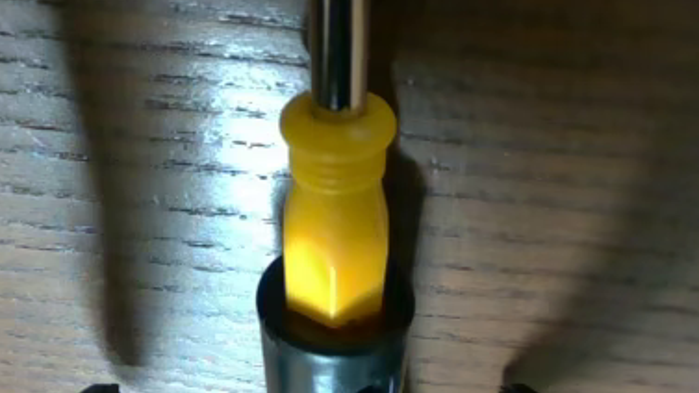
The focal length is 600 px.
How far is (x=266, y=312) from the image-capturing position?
68mm

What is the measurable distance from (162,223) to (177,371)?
3.3 centimetres

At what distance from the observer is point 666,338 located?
0.088 meters

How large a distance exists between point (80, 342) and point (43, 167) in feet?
0.113

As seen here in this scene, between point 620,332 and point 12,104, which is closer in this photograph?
point 12,104

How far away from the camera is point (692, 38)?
0.194ft

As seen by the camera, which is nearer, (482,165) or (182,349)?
(482,165)

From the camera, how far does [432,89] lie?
0.205 feet

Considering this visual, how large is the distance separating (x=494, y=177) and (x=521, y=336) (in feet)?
0.100

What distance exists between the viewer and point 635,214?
0.240ft

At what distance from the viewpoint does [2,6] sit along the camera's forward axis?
2.21 inches

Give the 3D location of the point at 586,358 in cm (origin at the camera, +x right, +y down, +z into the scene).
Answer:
(3.5, 2.4, 9.2)

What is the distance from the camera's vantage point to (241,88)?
62mm

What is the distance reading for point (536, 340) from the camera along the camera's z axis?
0.292 ft

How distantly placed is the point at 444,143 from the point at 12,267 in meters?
0.060

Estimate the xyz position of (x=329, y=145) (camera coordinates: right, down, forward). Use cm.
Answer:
(-0.2, -0.5, 5.6)

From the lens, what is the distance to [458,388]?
0.097 m

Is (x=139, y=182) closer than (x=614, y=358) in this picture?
Yes

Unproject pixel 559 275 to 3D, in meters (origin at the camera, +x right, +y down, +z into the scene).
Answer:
(0.027, 0.010, 0.080)

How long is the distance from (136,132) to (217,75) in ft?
0.040
